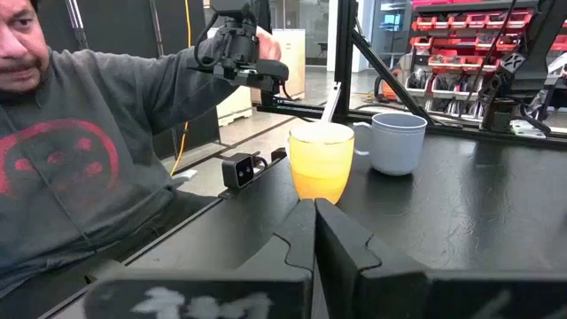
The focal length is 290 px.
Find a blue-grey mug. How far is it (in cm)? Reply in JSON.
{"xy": [396, 141], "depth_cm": 44.7}
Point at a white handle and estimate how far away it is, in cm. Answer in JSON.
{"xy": [330, 104], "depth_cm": 72.3}
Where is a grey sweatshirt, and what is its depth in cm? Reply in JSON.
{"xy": [80, 151], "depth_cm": 52.2}
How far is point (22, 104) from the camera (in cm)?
45.8
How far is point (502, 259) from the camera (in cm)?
30.7
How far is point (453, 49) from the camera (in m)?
1.938
